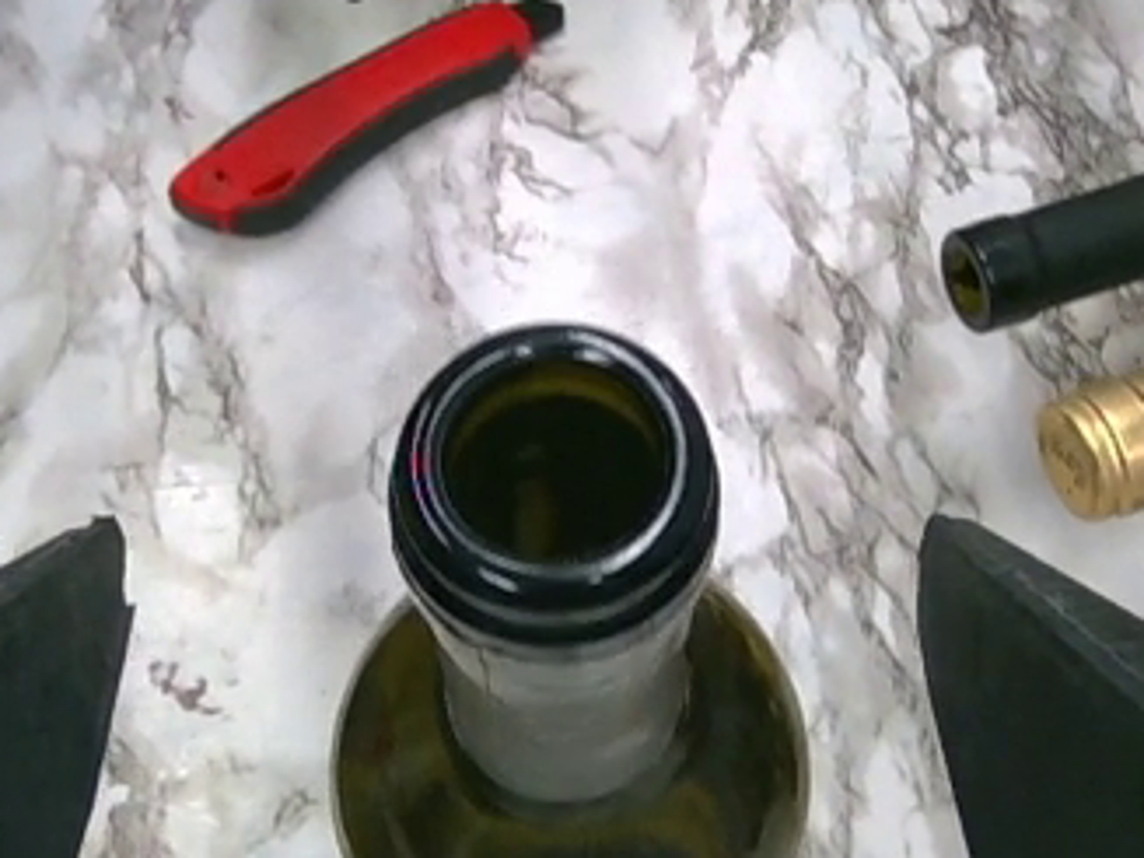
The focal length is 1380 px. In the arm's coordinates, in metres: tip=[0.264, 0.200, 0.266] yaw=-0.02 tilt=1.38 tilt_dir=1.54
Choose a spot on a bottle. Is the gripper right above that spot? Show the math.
Bottle: pixel (572, 744)
Spot straight below the gripper: (516, 557)
Offset right in the image ≈ 0.005 m
Offset up in the image ≈ -0.019 m
Image right, in the arm's axes = (cos(yaw), sin(yaw)) = (cos(-0.02), sin(-0.02)) = (1.000, -0.020)
Image up, in the arm's axes = (-sin(yaw), cos(yaw)) = (0.020, 1.000)
Move = offset right × image right + offset up × image up = 0.005 × (1.000, -0.020) + (-0.019) × (0.020, 1.000) = (0.005, -0.019) m
Goal = tip + move = (0.264, 0.200) + (0.005, -0.019) = (0.269, 0.181) m
Length of the move = √(0.005² + (-0.019)²) = 0.01965 m
Lined up (within 0.02 m)? 0.01965 < 0.02, so yes
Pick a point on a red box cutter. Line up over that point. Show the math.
Red box cutter: pixel (306, 141)
Spot straight below the gripper: (516, 557)
Offset right in the image ≈ -0.082 m
Offset up in the image ≈ 0.246 m
Image right, in the arm's axes = (cos(yaw), sin(yaw)) = (cos(-0.02), sin(-0.02)) = (1.000, -0.020)
Image up, in the arm's axes = (-sin(yaw), cos(yaw)) = (0.020, 1.000)
Move = offset right × image right + offset up × image up = -0.082 × (1.000, -0.020) + 0.246 × (0.020, 1.000) = (-0.077, 0.248) m
Goal = tip + move = (0.264, 0.200) + (-0.077, 0.248) = (0.187, 0.448) m
Length of the move = √((-0.077)² + 0.248²) = 0.260 m
Lined up before moving (within 0.02 m)? 0.260 ≥ 0.02, so no
